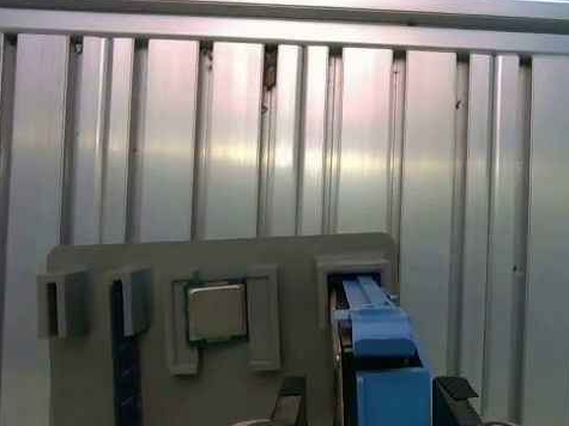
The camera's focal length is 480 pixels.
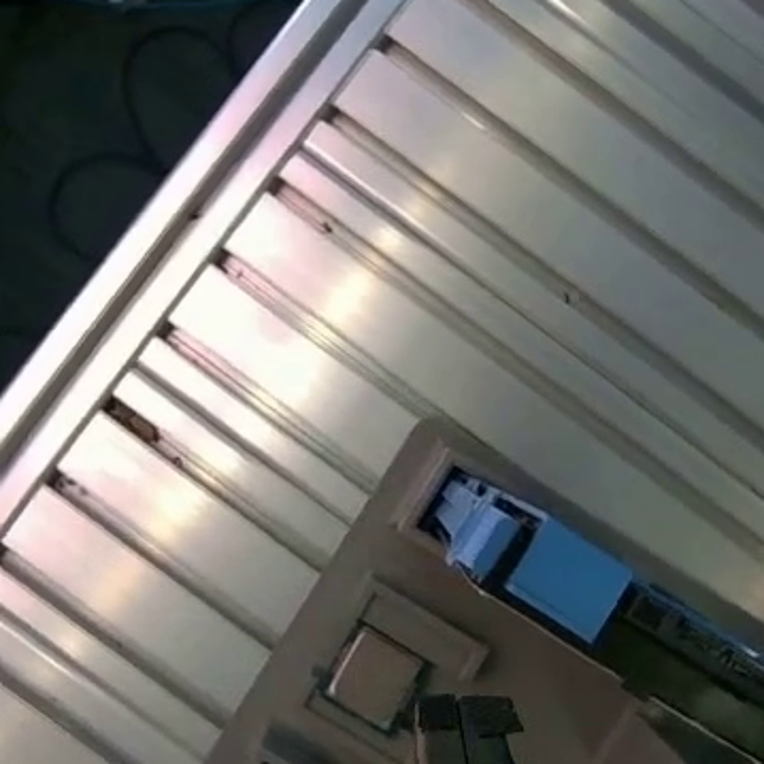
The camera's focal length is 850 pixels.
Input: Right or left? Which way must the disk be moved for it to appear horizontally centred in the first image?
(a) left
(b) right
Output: a
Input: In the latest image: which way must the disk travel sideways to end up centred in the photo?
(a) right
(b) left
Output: b
